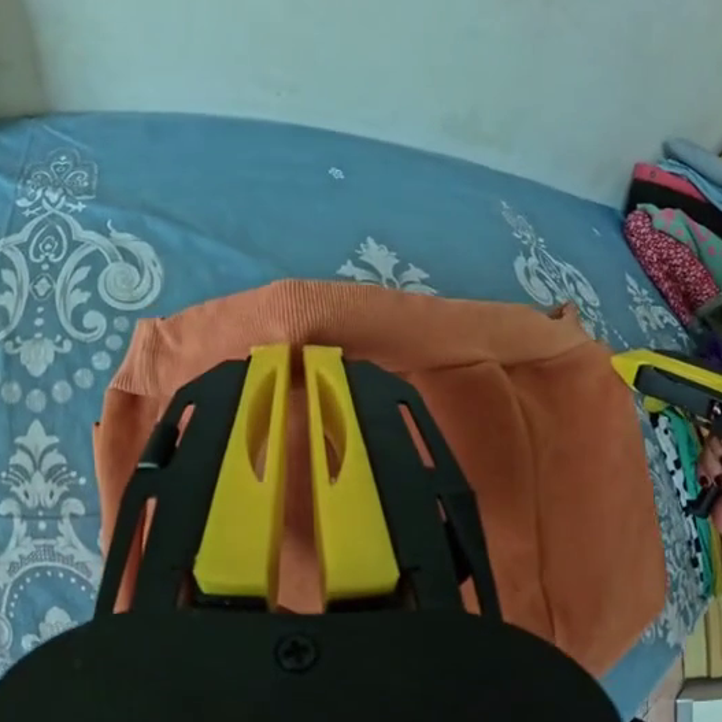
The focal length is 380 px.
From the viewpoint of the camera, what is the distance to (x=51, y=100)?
0.384m

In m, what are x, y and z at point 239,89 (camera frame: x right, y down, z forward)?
(-0.181, -0.443, 0.514)

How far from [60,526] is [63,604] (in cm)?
6.1

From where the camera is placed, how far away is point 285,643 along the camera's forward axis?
48mm

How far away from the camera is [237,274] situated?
0.393m

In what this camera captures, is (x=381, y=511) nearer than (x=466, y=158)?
Yes

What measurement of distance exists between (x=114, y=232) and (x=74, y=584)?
1.167 feet

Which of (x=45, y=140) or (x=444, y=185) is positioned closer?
(x=45, y=140)

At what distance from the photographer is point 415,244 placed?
540 mm

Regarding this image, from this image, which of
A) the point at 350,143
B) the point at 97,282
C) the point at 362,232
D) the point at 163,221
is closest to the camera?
the point at 97,282

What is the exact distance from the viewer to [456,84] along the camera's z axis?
2.074 feet

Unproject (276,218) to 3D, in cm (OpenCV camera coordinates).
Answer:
(-10.3, -18.0, 45.7)

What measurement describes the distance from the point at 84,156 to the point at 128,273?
9.10 inches

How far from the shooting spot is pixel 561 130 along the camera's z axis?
805 millimetres

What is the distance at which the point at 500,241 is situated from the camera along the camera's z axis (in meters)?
0.653

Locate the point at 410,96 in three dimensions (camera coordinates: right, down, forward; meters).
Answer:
(0.109, -0.493, 0.631)

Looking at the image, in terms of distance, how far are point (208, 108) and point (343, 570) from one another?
686 millimetres

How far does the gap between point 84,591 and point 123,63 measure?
67.5 centimetres

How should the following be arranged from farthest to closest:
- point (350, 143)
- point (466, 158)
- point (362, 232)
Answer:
point (466, 158), point (350, 143), point (362, 232)

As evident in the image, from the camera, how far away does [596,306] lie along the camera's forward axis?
700 mm

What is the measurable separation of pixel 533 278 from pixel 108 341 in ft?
2.101

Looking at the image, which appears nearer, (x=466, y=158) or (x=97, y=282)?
(x=97, y=282)

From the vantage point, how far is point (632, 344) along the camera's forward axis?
0.701 metres
